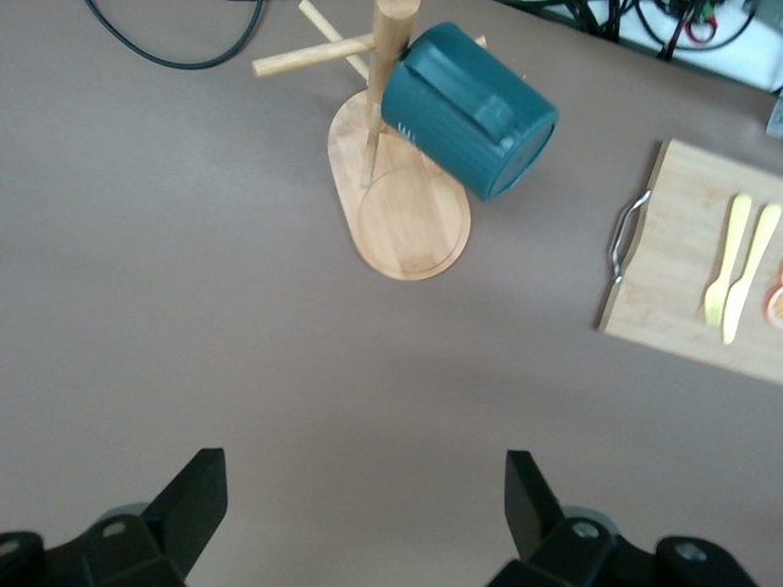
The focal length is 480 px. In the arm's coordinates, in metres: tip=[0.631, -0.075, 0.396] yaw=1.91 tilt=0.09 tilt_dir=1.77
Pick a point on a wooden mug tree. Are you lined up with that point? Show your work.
Wooden mug tree: pixel (404, 213)
Spot straight below the gripper: (356, 318)
Error right in the image ≈ 0.057 m
Error up in the image ≈ 0.120 m
Image right, in the arm's axes = (cos(yaw), sin(yaw)) = (cos(1.91), sin(1.91)) = (-0.333, 0.943)
Image up, in the arm's axes = (-sin(yaw), cos(yaw)) = (-0.943, -0.333)
Move = error right * image right + error up * image up = 0.057 * (-0.333, 0.943) + 0.120 * (-0.943, -0.333) = (-0.132, 0.014) m
Target = tip + move = (0.631, -0.075) + (-0.132, 0.014) = (0.499, -0.061) m
Distance to move = sqrt((-0.132)^2 + 0.014^2) = 0.133 m
Lined up (within 0.02 m)? 0.133 >= 0.02, so no
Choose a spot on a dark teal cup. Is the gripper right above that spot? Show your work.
Dark teal cup: pixel (471, 109)
Spot straight below the gripper: (356, 318)
Error right in the image ≈ 0.069 m
Error up in the image ≈ 0.158 m
Image right, in the arm's axes = (cos(yaw), sin(yaw)) = (cos(1.91), sin(1.91)) = (-0.333, 0.943)
Image up, in the arm's axes = (-sin(yaw), cos(yaw)) = (-0.943, -0.333)
Move = error right * image right + error up * image up = 0.069 * (-0.333, 0.943) + 0.158 * (-0.943, -0.333) = (-0.172, 0.012) m
Target = tip + move = (0.631, -0.075) + (-0.172, 0.012) = (0.459, -0.063) m
Distance to move = sqrt((-0.172)^2 + 0.012^2) = 0.172 m
Lined up (within 0.02 m)? 0.172 >= 0.02, so no
